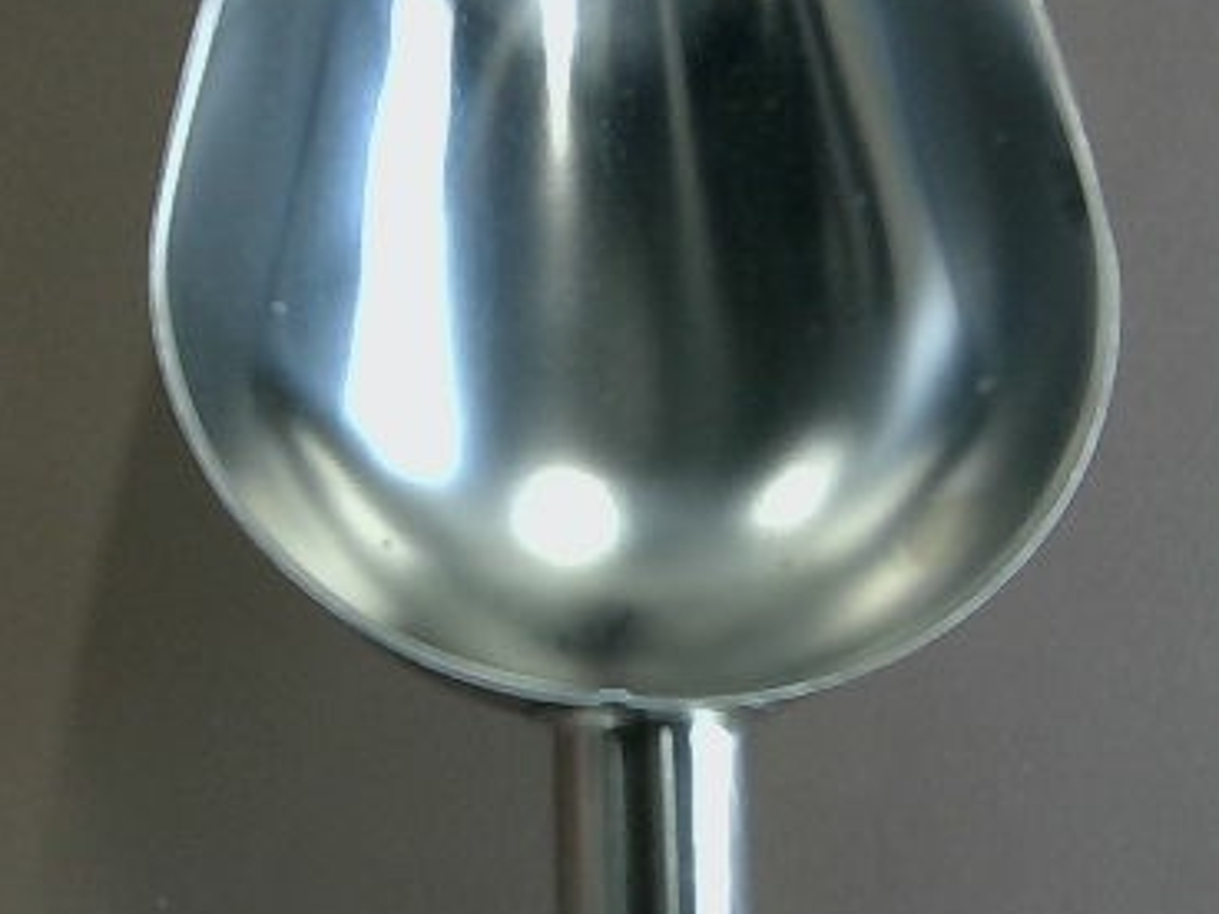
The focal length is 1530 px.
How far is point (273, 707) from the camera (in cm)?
22.1
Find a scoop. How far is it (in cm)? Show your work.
Position in the image: (634, 263)
Endpoints: (200, 460), (1084, 460)
Apparent span = 1084 − 200 = 884 px
Physical span ≈ 9.0 cm
Depth = focal length × physical span / apparent span = 1530 × 9.0 / 884 = 15.6 cm
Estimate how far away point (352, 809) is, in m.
0.219
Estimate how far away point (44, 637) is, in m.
0.223
